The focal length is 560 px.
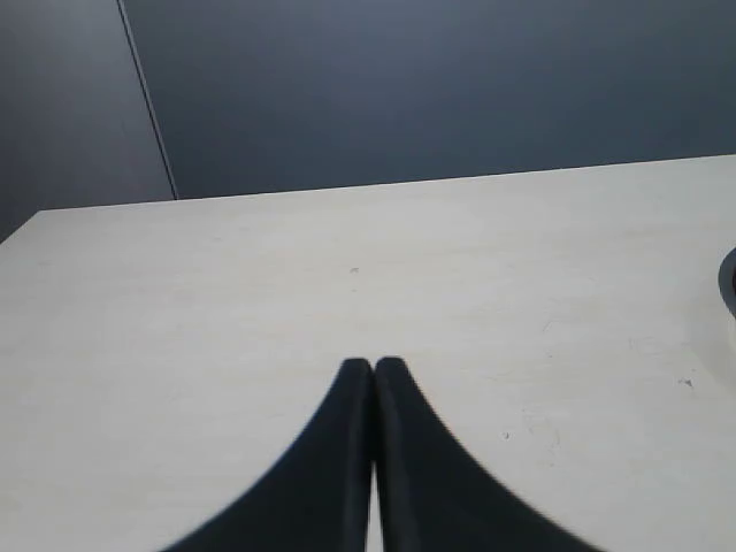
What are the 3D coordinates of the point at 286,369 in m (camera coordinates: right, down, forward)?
(-0.059, 0.089, 0.422)

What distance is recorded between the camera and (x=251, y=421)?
379mm

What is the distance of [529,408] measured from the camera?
36.9 centimetres

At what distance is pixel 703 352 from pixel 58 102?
3.035ft

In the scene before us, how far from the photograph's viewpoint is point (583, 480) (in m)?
0.320

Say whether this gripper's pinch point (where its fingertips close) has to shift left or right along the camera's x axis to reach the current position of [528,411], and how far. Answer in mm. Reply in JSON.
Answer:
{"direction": "right", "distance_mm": 103}

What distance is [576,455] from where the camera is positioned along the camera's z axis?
1.099 ft

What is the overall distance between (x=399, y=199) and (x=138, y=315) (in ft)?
1.036

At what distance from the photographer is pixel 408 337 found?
44.3cm

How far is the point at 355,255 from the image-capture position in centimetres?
56.1

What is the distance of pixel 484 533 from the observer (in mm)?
60

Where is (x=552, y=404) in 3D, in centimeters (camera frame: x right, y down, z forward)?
(12.1, 10.0, 37.0)

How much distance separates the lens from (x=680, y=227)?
0.559 metres

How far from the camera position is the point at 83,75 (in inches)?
34.82

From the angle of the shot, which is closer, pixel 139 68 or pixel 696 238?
pixel 696 238

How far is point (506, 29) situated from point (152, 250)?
0.620 m

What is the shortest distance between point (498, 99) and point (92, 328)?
2.313ft

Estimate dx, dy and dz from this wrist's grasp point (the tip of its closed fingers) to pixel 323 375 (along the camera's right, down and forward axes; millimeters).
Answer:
(-32, 59, 294)

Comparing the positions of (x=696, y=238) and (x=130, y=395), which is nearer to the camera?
(x=130, y=395)

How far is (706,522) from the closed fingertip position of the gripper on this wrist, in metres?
0.267

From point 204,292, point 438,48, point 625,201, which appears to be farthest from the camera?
point 438,48

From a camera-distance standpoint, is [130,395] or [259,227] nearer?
[130,395]

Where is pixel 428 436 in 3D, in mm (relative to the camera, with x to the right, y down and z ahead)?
(10, 28, 87)

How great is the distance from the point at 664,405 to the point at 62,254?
0.581 meters

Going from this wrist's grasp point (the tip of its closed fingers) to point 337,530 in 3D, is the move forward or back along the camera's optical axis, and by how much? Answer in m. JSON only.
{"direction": "back", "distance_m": 0.057}

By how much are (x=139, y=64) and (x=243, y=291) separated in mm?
557

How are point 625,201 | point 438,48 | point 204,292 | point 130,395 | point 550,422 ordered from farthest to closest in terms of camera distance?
point 438,48, point 625,201, point 204,292, point 130,395, point 550,422
